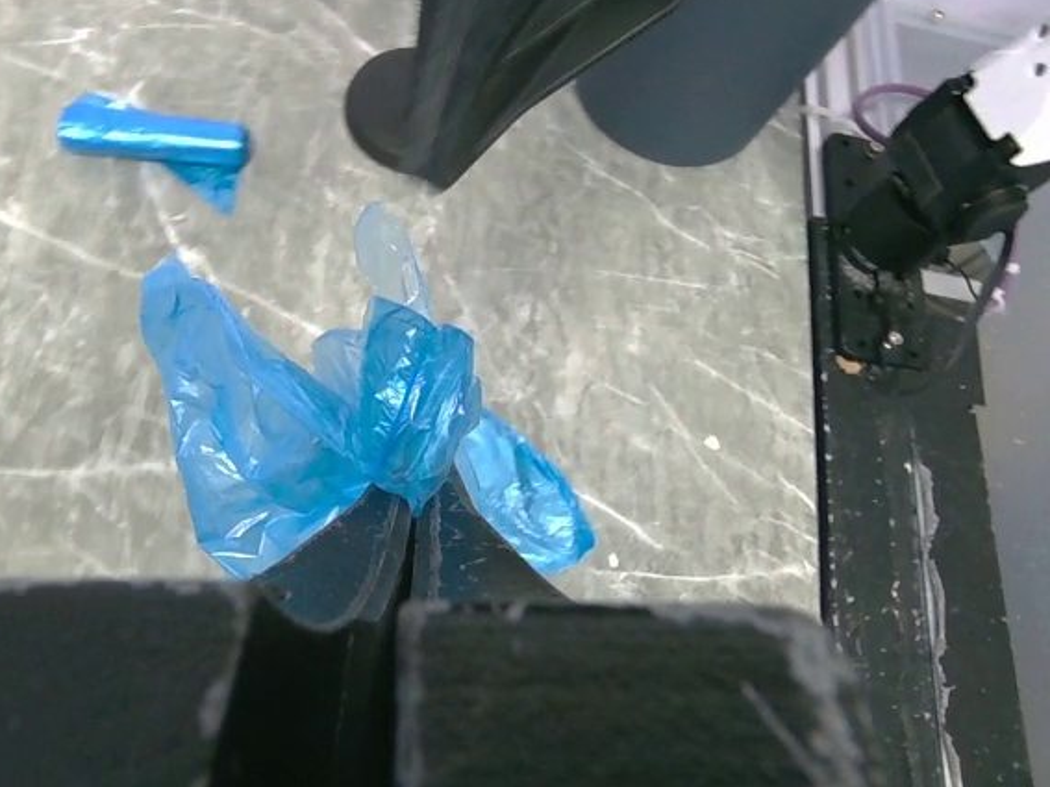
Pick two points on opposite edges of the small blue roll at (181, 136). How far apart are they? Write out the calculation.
Physical span ≈ 12.3 cm
Opposite edges: (60, 119), (249, 146)
Apparent span = √((249 − 60)² + (146 − 119)²) = 191 px
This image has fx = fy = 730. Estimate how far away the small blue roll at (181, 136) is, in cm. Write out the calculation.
Distance from the camera = focal length × physical span / apparent span = 730 × 12.3 / 191 = 47.0 cm
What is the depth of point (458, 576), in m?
0.083
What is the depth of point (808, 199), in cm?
56.8
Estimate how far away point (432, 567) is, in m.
0.086
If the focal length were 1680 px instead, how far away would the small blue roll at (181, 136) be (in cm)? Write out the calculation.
Distance from the camera = focal length × physical span / apparent span = 1680 × 12.3 / 191 = 108.2 cm
